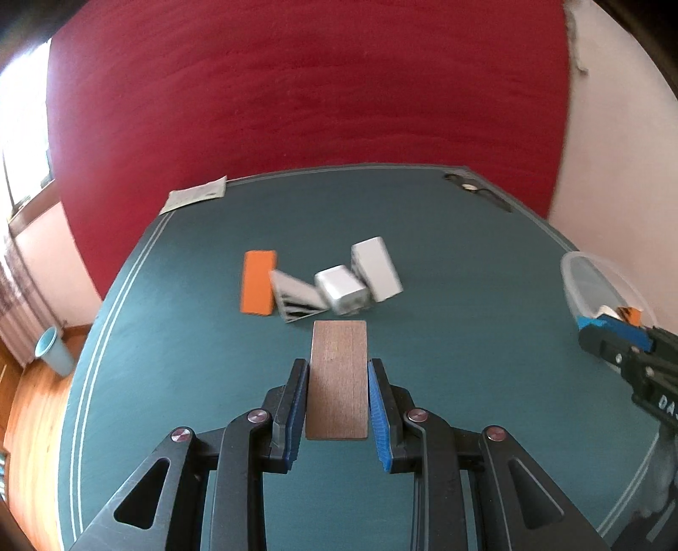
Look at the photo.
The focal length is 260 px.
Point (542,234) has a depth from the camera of 363 mm.
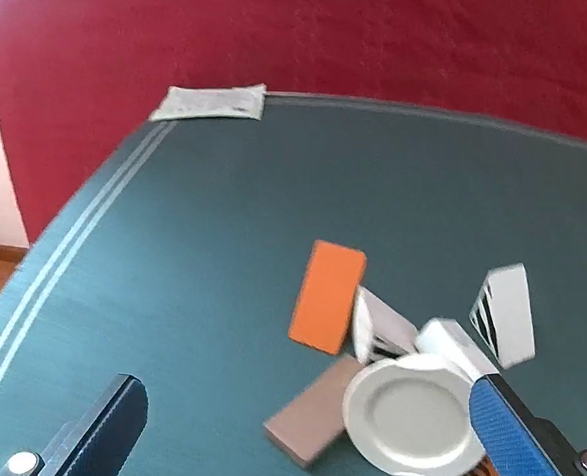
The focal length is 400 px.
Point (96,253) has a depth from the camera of 279 mm.
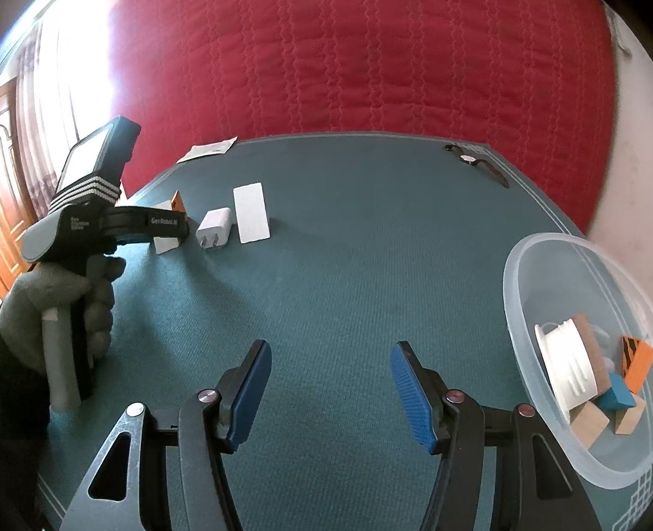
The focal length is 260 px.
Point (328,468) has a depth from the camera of 96 mm.
